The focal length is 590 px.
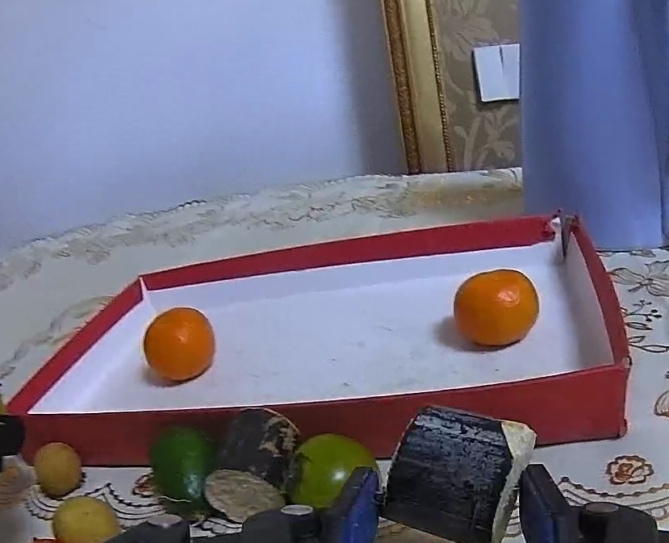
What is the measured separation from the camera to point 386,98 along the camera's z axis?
1.021 meters

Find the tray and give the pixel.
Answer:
[375, 421]

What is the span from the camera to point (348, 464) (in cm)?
20.5

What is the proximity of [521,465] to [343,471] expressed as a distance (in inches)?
3.66

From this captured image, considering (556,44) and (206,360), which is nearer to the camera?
(206,360)

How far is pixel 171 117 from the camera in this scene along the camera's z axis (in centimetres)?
106.6

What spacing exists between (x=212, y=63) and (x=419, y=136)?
15.76 inches

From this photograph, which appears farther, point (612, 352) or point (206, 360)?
point (206, 360)

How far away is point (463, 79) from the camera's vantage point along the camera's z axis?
0.911m

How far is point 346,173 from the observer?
42.22 inches

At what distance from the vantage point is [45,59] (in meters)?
1.045

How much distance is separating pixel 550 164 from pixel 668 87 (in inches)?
4.11

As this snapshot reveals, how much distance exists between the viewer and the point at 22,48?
104.0 cm

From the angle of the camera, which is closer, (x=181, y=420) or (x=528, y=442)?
(x=528, y=442)

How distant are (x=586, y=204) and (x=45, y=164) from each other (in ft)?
3.477

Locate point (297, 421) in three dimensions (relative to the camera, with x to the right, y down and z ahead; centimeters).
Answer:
(-1.6, 5.9, 23.7)

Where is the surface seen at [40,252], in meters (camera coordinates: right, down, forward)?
(-0.433, -0.038, 0.814)

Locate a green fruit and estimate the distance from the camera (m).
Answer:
(181, 461), 0.234 m

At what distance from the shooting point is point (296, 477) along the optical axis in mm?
205

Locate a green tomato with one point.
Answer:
(331, 478)
